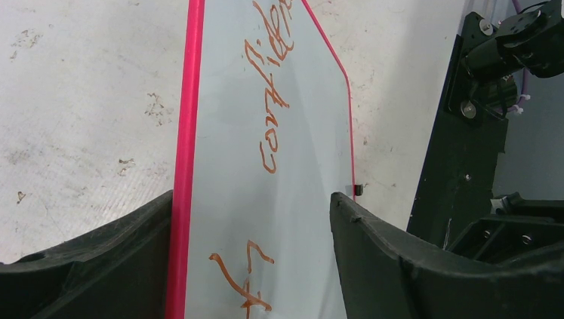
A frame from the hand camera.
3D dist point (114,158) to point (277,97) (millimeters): 212
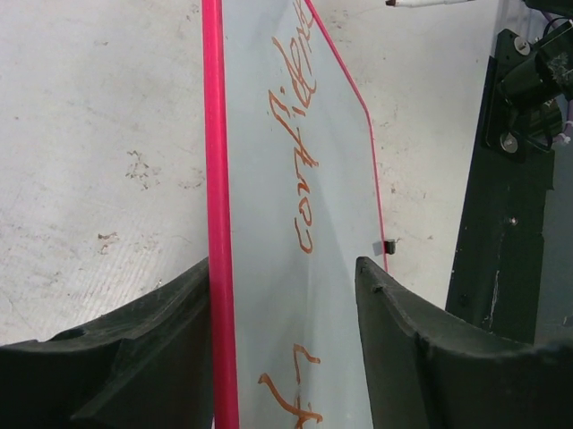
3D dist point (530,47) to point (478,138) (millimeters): 199
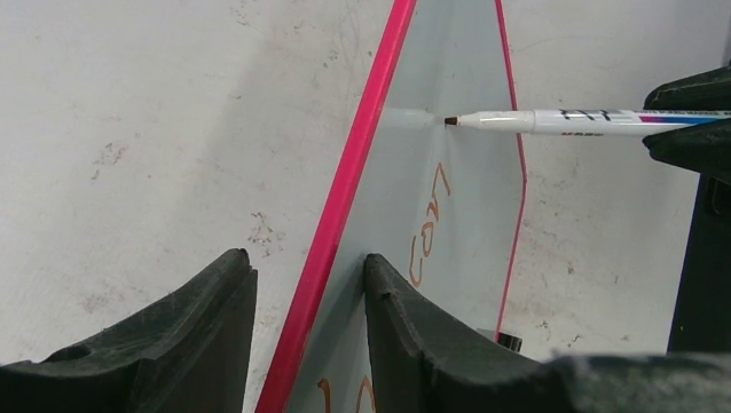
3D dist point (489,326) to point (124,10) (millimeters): 412
